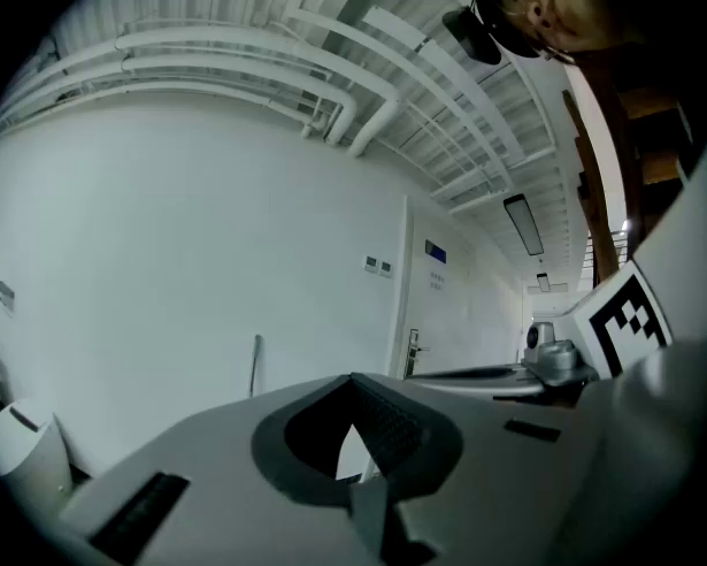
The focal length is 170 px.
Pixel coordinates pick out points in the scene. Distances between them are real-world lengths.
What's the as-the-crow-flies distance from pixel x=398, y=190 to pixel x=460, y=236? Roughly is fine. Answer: 90 centimeters
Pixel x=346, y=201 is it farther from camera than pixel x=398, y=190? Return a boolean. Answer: false
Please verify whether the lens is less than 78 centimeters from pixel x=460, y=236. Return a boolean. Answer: false
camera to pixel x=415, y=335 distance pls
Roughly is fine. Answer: 113 centimeters
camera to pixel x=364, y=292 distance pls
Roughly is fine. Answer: 98 centimeters
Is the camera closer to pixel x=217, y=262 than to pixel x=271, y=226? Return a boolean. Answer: true
